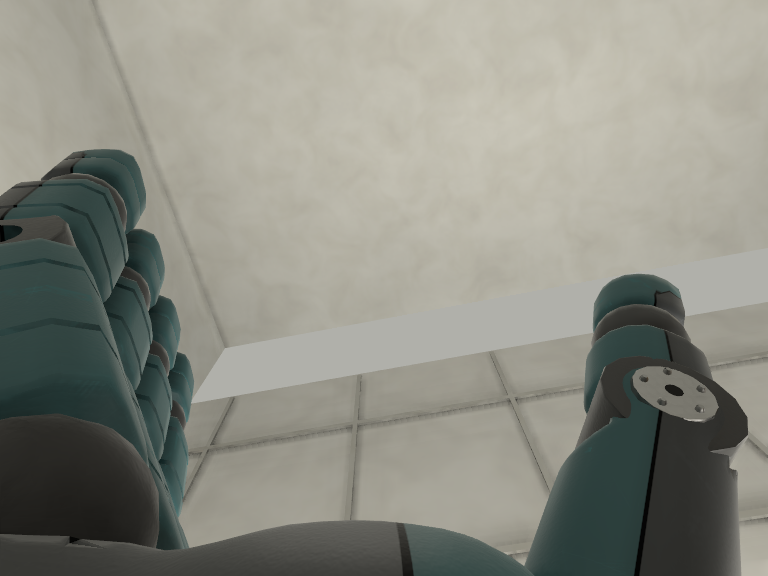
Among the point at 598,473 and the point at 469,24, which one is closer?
the point at 598,473

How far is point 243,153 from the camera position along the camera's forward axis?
12.217ft

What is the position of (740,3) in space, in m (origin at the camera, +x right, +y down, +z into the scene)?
(2.639, -2.106, 3.339)

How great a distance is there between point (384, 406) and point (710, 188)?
3.338 metres

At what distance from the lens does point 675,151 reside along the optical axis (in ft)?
12.255

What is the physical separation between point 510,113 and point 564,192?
2.700 feet

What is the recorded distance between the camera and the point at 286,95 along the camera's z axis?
11.678ft

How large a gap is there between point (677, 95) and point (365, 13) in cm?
252.5

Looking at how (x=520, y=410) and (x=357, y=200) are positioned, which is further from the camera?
(x=357, y=200)

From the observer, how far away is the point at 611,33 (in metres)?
3.408

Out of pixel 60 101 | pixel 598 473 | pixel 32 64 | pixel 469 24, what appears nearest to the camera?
pixel 598 473

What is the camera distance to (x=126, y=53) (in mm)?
3442

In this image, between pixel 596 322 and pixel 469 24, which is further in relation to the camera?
pixel 469 24

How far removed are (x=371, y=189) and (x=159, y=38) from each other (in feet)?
6.399

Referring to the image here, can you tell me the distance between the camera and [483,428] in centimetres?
264.3

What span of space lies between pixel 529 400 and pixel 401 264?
1757 mm

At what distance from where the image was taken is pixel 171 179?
3.800 metres

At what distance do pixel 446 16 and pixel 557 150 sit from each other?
1.363 metres

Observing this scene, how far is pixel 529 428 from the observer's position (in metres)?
2.568

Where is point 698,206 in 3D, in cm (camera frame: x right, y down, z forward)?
(272.6, -70.6, 391.0)

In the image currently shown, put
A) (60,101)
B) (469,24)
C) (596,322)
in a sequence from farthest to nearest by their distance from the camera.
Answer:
(469,24), (60,101), (596,322)

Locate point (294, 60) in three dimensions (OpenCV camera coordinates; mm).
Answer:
(-688, -1748, 3466)

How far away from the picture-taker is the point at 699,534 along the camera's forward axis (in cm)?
7.9
